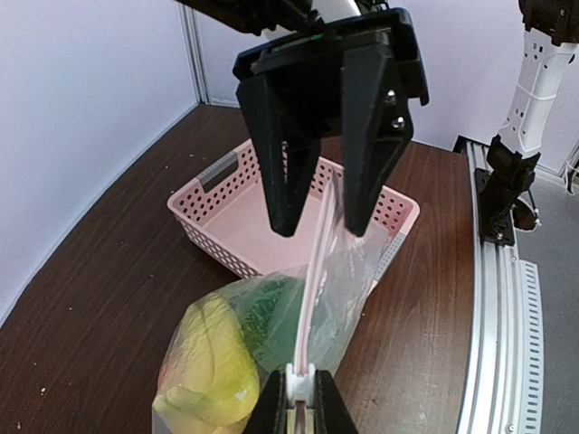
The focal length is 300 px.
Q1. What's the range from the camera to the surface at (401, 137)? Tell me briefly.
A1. Around 15.2 cm.

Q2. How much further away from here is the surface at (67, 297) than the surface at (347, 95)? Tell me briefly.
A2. Approximately 27.2 cm.

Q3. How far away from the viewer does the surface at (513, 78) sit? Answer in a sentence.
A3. I'd estimate 49.4 cm.

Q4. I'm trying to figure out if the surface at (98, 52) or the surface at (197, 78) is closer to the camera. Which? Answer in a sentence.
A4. I'd say the surface at (98, 52).

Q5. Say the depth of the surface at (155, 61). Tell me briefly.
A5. Roughly 59.4 cm.

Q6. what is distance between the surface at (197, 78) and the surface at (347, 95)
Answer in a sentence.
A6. The distance is about 78.0 cm.

